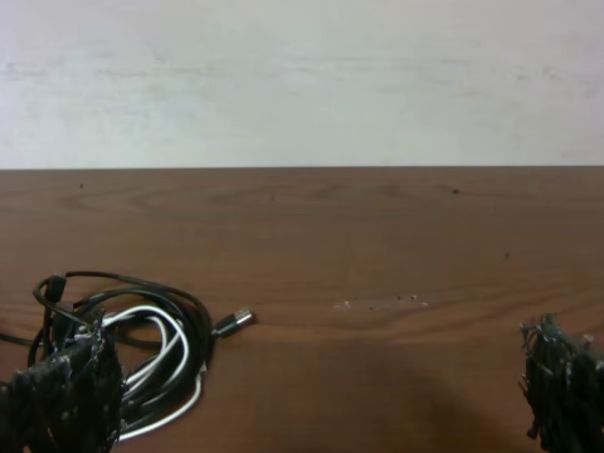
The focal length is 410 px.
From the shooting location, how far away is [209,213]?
505 millimetres

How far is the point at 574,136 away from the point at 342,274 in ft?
1.419

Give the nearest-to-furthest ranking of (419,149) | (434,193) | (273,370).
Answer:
(273,370), (434,193), (419,149)

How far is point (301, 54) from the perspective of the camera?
530 millimetres

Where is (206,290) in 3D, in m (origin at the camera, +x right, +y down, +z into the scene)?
(-0.088, 0.059, 0.383)

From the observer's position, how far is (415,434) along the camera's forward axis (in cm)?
25.2

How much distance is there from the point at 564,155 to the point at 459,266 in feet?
1.089

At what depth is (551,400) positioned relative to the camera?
7.7 centimetres

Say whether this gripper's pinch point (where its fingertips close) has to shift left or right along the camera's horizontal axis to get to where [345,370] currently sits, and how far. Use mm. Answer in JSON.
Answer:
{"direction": "right", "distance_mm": 29}

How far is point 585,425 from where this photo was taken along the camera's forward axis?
0.227 ft

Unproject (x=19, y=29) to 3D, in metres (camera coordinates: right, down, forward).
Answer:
(-0.360, -0.252, 0.527)

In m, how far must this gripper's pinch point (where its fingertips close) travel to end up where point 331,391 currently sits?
0.205

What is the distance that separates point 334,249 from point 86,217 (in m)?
0.315

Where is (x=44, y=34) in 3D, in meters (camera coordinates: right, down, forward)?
(-0.330, -0.247, 0.530)

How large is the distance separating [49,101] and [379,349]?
0.554 meters

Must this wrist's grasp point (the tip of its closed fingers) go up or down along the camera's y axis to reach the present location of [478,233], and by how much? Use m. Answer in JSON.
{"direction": "up", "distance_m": 0.027}

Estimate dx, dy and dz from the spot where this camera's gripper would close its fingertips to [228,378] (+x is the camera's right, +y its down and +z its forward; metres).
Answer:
(-0.056, 0.075, 0.202)

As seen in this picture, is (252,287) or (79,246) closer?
(252,287)

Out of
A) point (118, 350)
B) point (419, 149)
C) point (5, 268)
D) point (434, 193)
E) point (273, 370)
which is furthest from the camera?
point (419, 149)

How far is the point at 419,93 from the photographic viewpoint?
21.62 inches

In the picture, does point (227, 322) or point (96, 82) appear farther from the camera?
point (96, 82)

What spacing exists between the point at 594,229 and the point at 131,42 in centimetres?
60.3

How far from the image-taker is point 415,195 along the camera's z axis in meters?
0.522

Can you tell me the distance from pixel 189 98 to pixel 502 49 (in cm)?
42.1

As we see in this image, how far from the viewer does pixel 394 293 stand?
0.364 m

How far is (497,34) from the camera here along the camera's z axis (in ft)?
1.665

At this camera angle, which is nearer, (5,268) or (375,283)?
(375,283)
